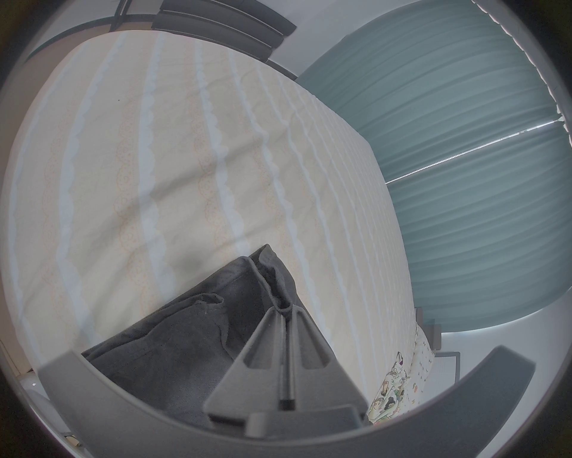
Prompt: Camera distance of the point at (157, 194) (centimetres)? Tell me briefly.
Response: I'd say 10.9 cm.

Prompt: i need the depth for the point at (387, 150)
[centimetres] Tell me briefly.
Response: 112.7 cm.

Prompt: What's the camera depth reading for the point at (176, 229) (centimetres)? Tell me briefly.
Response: Maybe 11.6 cm.

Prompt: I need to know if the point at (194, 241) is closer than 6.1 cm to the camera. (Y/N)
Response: N

